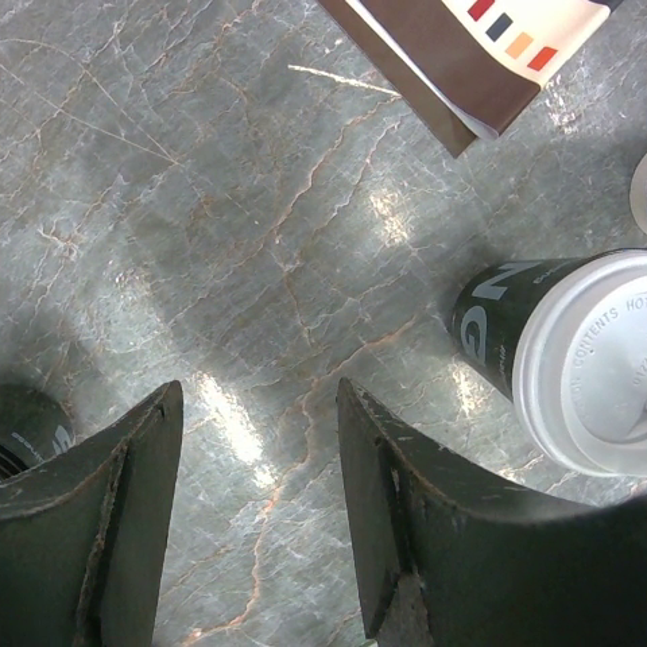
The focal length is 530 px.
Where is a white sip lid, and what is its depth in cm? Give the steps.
Location: (600, 374)
Endpoints: (600, 258), (600, 475)
Span in the image = 475 - 258 = 217 px
True span ≈ 8.4 cm
Depth = focal length · true span / span in the image = 530 · 8.4 / 217 = 20.5 cm
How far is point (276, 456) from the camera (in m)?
0.307
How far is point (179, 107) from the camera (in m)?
0.264
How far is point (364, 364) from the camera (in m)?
0.301
